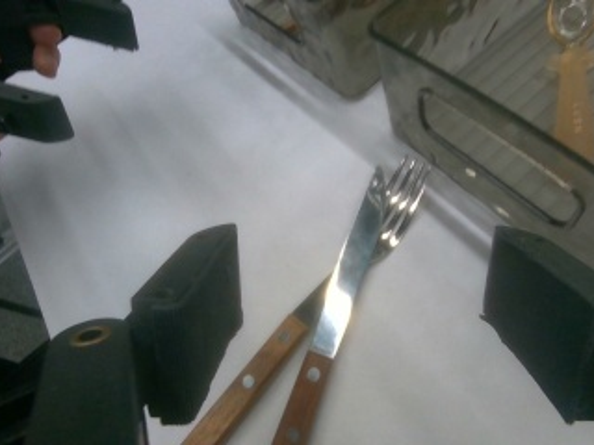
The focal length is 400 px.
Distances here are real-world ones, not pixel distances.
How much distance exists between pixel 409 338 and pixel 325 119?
149mm

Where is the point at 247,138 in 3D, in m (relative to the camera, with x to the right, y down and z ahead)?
(-0.033, -0.058, 0.281)

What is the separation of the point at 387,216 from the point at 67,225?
8.91 inches

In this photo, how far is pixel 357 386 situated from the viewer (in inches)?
7.47

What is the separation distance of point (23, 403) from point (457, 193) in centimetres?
20.3

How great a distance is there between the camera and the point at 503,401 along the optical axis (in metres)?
0.17

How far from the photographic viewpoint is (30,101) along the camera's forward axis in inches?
6.65

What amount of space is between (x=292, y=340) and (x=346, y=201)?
0.280ft

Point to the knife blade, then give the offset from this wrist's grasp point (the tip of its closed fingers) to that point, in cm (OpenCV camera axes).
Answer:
(348, 269), offset (1.0, 1.8, 9.9)

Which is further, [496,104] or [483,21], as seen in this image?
[483,21]

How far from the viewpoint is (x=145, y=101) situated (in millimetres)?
333

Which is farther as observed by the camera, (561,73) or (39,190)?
(39,190)

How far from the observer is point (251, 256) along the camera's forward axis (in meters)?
0.24

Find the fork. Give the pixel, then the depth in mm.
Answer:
[401, 193], 224 mm

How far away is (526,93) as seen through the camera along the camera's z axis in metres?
0.22

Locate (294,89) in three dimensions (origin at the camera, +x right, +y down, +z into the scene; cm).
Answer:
(-0.1, -9.4, 28.7)

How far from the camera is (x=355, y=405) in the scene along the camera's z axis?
18.7 cm

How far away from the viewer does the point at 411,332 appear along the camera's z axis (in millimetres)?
192

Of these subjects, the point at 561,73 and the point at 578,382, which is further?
the point at 561,73
